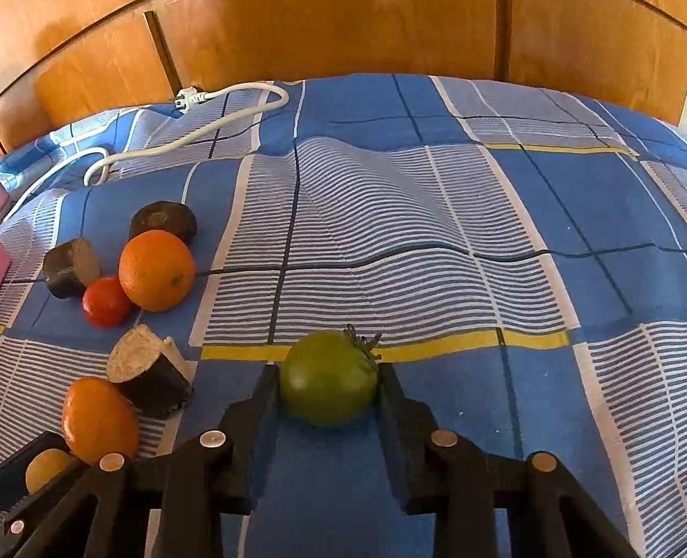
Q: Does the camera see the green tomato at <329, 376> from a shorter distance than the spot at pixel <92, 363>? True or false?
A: true
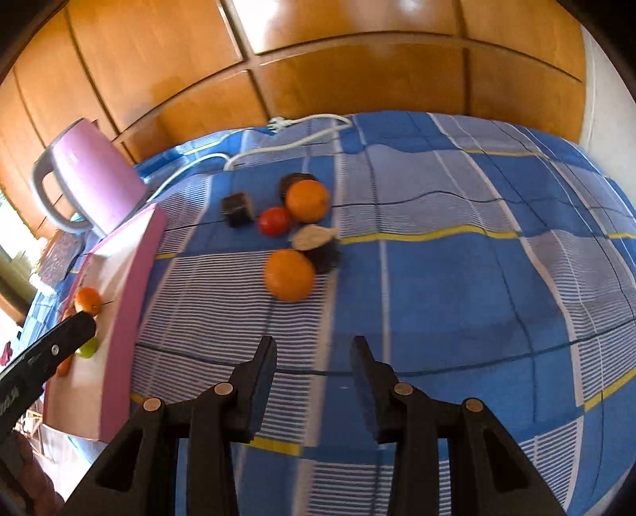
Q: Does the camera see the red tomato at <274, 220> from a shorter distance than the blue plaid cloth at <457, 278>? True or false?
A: false
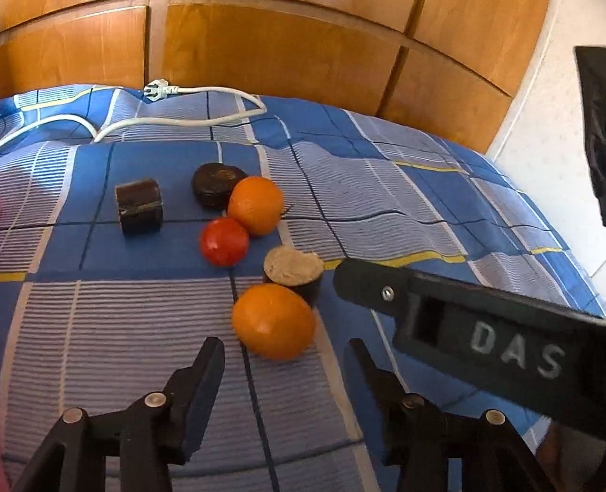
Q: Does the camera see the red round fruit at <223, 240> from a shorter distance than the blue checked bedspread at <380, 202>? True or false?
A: true
